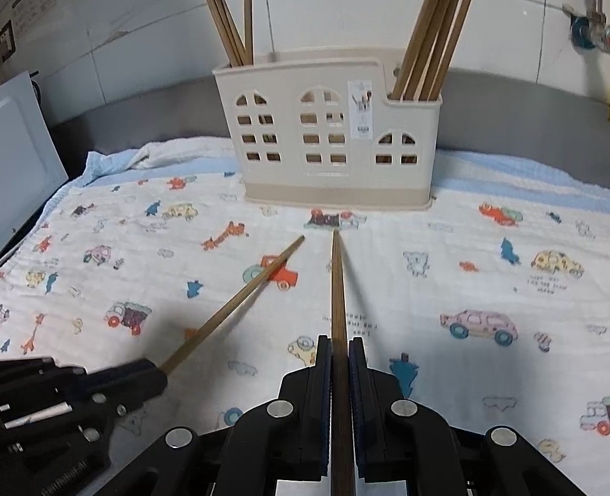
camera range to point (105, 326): 23.7 cm
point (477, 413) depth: 15.1 cm
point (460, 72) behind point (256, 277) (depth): 4.8 cm
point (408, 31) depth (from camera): 30.2 cm
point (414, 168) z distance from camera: 27.0 cm
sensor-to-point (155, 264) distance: 28.6 cm
